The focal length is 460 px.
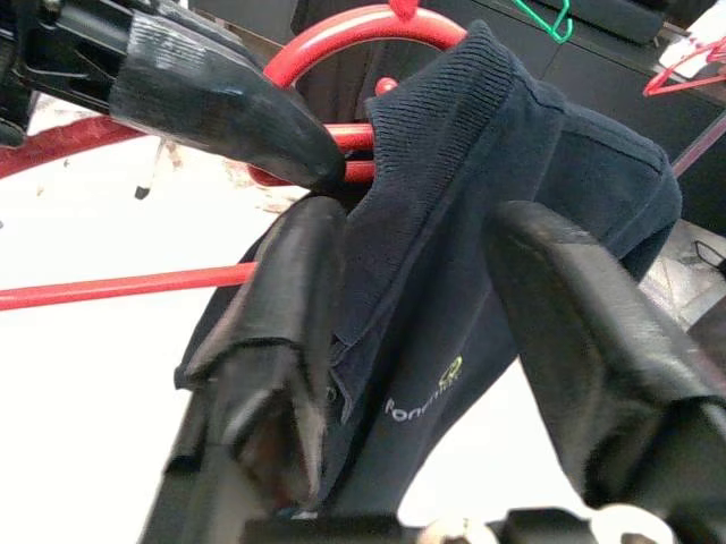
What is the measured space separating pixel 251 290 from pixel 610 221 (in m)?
0.164

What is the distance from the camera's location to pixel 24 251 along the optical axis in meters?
0.930

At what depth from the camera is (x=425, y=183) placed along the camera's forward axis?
0.436 feet

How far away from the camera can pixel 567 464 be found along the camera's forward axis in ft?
0.224

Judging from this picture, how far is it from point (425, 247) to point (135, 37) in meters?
0.098

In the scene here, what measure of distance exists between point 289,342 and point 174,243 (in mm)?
1053

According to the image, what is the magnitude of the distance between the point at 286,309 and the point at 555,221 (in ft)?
0.160

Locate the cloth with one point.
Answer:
[453,294]

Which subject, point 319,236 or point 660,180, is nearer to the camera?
point 319,236

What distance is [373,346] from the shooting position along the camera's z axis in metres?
0.172

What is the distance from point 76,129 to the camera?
0.398ft

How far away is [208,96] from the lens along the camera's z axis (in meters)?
0.108

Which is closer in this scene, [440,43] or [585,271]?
[585,271]

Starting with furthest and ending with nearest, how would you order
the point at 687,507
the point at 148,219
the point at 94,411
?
the point at 148,219 > the point at 94,411 > the point at 687,507

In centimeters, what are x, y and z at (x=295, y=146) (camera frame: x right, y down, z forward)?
(-1.8, -3.2, 12.5)

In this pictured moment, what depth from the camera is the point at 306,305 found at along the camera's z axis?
6.6 cm

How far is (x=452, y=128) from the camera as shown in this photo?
0.131m

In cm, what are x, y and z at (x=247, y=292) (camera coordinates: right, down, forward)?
(-1.7, 0.4, 6.9)
